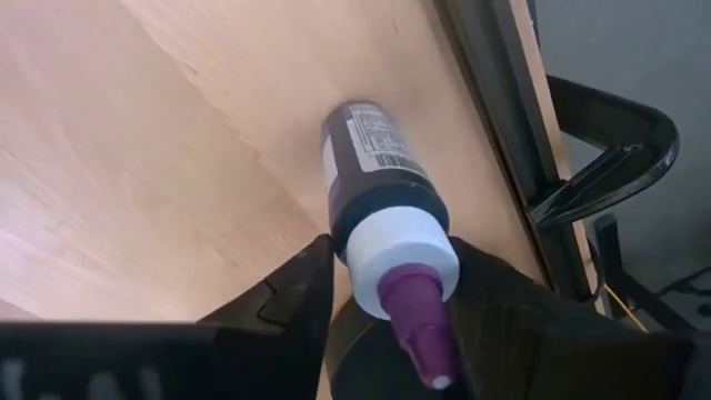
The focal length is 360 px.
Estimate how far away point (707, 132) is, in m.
1.11
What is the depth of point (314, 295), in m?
0.08
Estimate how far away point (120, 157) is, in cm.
15.0
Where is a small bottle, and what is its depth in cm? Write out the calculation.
Position in the image: (389, 217)
Edge pixels: (339, 258), (446, 234)
Size in the image = √((446 - 339)² + (258 - 234)²) = 110 px
True size ≈ 2.7 cm
Distance from the camera = focal length · true size / size in the image = 360 · 2.7 / 110 = 8.8 cm
